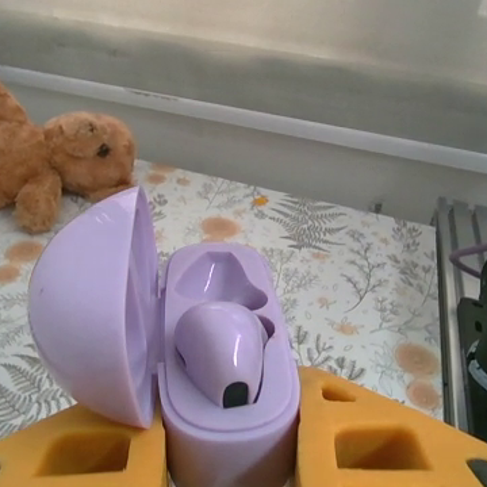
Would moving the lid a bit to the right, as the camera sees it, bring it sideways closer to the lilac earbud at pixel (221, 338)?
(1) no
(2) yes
2
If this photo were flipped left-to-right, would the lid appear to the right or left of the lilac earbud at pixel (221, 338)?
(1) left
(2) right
2
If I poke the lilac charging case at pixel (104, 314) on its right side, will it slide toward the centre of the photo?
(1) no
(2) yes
1
